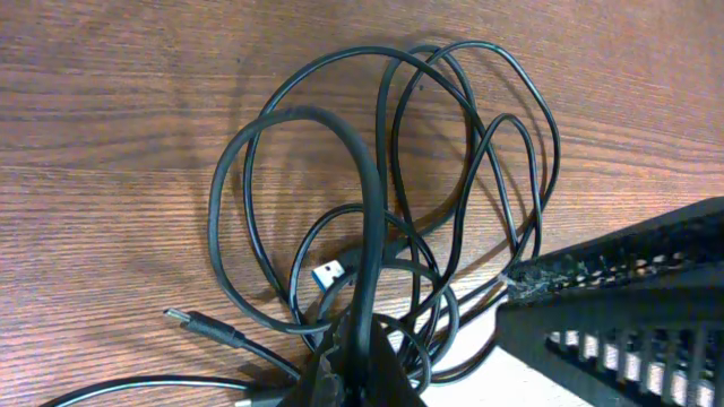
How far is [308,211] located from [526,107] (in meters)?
0.15

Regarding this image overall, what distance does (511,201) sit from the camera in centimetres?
21.9

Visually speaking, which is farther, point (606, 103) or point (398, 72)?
point (606, 103)

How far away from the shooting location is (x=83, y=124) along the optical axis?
0.13 meters

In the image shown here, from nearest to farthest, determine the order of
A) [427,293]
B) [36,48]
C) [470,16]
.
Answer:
[36,48] → [427,293] → [470,16]

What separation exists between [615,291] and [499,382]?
0.439ft

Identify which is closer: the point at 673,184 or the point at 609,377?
the point at 609,377

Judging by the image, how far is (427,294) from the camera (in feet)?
0.63

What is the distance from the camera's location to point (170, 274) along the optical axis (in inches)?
5.62

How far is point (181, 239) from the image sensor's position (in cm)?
14.5

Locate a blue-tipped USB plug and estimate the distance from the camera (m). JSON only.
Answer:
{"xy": [328, 274], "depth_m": 0.167}

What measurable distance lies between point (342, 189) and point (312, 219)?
20 millimetres

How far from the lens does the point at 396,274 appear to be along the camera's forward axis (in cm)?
18.4

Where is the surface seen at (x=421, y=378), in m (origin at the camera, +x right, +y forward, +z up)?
(0.029, 0.181, -0.086)

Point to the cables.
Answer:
[373,182]

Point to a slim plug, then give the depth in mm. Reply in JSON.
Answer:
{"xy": [187, 321], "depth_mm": 144}

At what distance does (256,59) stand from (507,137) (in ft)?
0.49

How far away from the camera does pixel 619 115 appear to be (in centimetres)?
26.8

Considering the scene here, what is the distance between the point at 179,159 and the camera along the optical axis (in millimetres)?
146

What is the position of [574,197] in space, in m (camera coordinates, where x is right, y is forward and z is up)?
(0.140, 0.243, 0.005)
